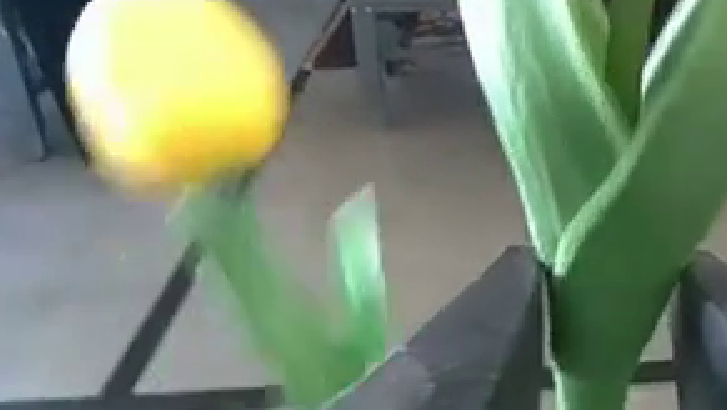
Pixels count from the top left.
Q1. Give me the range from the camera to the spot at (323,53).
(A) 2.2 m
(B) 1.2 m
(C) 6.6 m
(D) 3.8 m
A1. D

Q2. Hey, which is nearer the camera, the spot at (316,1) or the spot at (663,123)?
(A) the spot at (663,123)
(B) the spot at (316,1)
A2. A

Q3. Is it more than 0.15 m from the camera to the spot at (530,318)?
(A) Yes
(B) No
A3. B

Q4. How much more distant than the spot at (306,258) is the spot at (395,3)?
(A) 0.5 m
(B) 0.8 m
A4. A

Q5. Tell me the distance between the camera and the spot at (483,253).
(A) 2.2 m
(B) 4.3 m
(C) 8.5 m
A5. A

